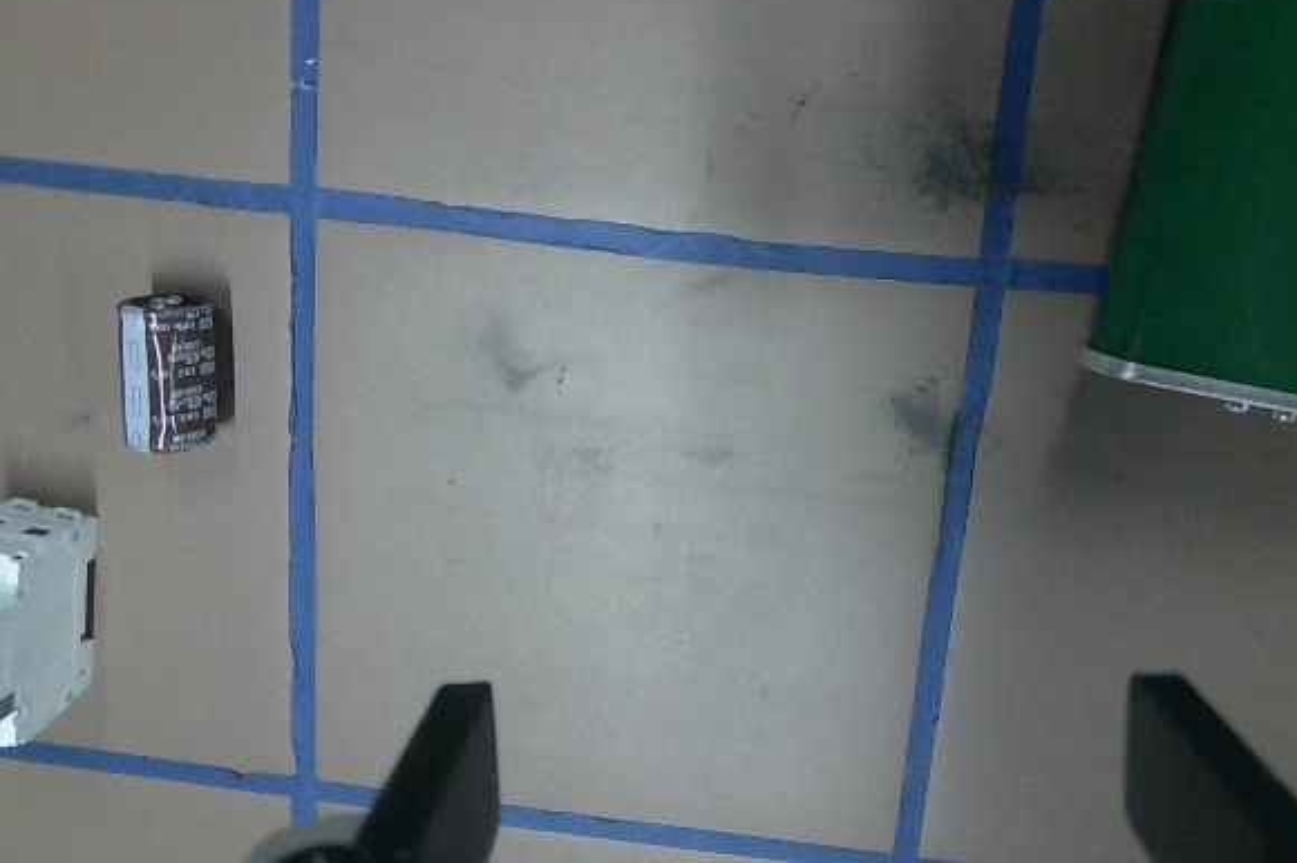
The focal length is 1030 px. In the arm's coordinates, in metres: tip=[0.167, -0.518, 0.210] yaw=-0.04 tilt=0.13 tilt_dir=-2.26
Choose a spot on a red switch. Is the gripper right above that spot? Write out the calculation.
Red switch: at (39, 607)
Where the gripper would land: (802, 369)
Error right in the image ≈ -0.273 m
Error up in the image ≈ -0.082 m
Image right, in the arm's axes = (cos(yaw), sin(yaw)) = (cos(-0.04), sin(-0.04)) = (0.999, -0.040)
Image up, in the arm's axes = (-sin(yaw), cos(yaw)) = (0.040, 0.999)
Move = error right · image right + error up · image up = -0.273 · (0.999, -0.040) + (-0.082) · (0.040, 0.999) = (-0.276, -0.071) m
Goal = tip + move = (0.167, -0.518) + (-0.276, -0.071) = (-0.109, -0.589) m
Length of the move = √((-0.276)² + (-0.071)²) = 0.285 m
Lined up (within 0.02 m)? 0.285 ≥ 0.02, so no
